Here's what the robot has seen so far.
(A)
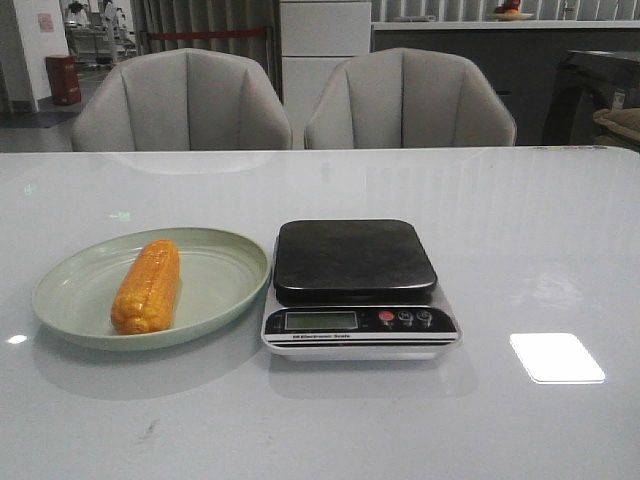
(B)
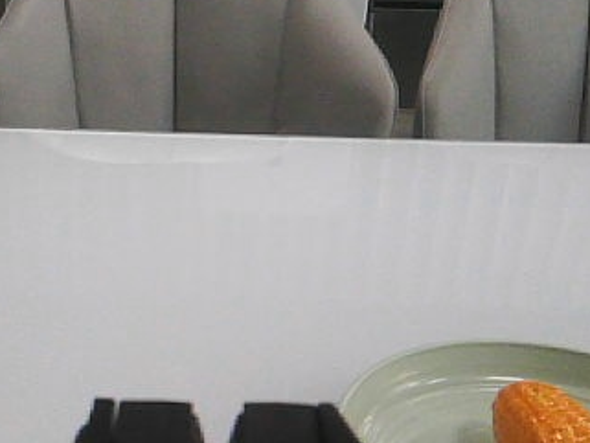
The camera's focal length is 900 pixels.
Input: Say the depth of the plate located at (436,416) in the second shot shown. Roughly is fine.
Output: The estimated depth of the plate located at (436,416) in the second shot shown from the camera is 433 millimeters.
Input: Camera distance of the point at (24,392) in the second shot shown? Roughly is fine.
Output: The distance between the lens and the point at (24,392) in the second shot shown is 442 millimeters.
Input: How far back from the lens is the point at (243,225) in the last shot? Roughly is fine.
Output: Seen from the camera, the point at (243,225) in the last shot lies at a depth of 665 millimeters.
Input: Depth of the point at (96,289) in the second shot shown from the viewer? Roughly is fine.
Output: The camera's distance to the point at (96,289) in the second shot shown comes out to 552 millimeters.
